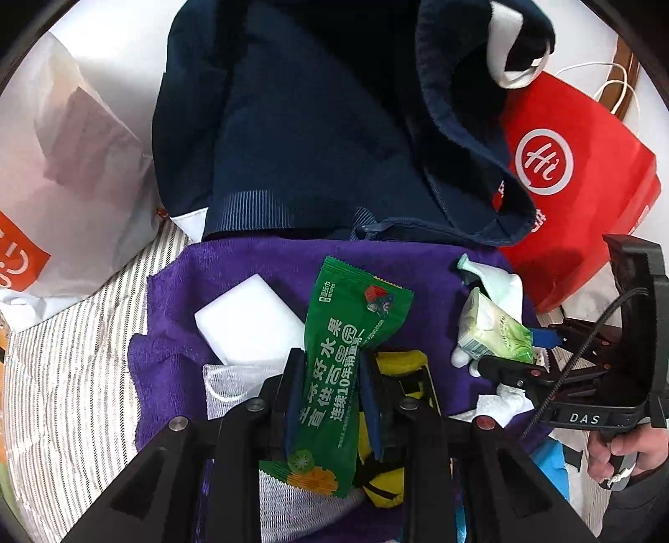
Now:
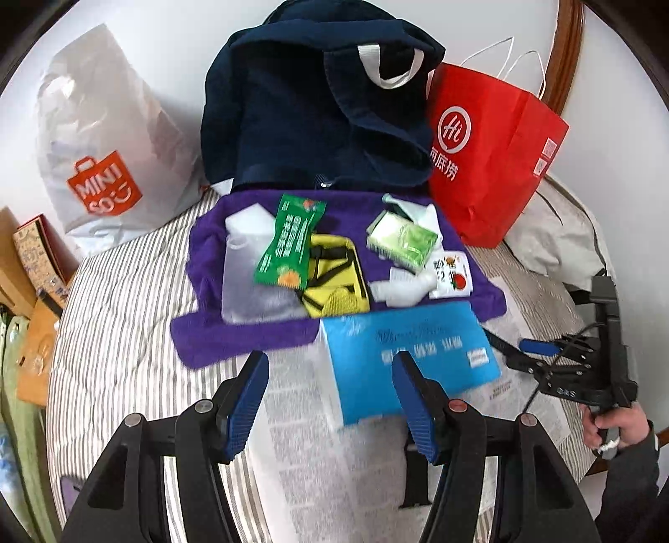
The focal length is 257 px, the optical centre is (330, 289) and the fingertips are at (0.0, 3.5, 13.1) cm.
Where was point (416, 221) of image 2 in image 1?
[497, 302]
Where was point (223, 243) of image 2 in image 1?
[197, 373]
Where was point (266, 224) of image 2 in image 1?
[283, 335]
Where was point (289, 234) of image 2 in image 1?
[329, 369]
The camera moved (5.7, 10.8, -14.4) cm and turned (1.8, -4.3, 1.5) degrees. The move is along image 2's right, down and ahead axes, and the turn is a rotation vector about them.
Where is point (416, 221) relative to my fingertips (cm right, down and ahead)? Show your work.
Match in image 1: (497, 302)
Lens distortion: too large to triangulate
Estimated depth ~ 31.9 cm
Right of the camera ~ 11.4 cm
Down from the camera ~ -9.1 cm
From the fingertips = (right, down, depth) - fingertips = (11.4, -9.1, 31.9) - (0.0, 3.5, 13.1) = (11.4, -12.6, 18.8) cm
If I closed now, would that point be between the fingertips? no
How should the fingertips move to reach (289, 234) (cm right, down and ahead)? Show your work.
Match in image 1: (329, 369)
Lens distortion: small
With the camera's turn undone = (329, 369) rotated by (-1.8, 4.3, -1.5) degrees = (351, 378)
Disparity in y = 378 - 234 = 144 px
Pixels from centre = 378 - 289 = 89 px
Depth = (focal length * move down - pixels from centre * move ahead) / disparity = (257 * 10.8 - 89 * (-14.4)) / 144 = (2775.6 - (-1281.6)) / 144 = 4057.2 / 144 = 28.2 cm
Right of the camera ~ -4.7 cm
Down from the camera ~ -6.2 cm
From the fingertips = (right, down, depth) - fingertips = (-4.7, -6.2, 28.2) - (0.0, 3.5, 13.1) = (-4.7, -9.7, 15.1) cm
If I closed now, would that point be between the fingertips? no
